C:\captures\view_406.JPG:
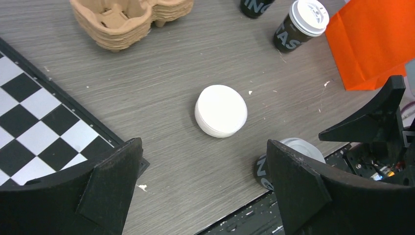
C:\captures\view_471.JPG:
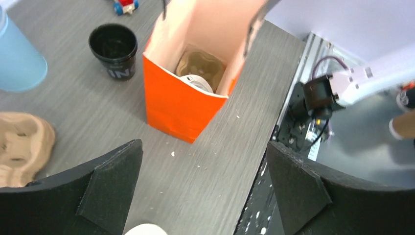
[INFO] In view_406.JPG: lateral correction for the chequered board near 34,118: left
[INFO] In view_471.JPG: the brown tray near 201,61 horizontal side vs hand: left
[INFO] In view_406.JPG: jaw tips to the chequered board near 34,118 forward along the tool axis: 0.108 m
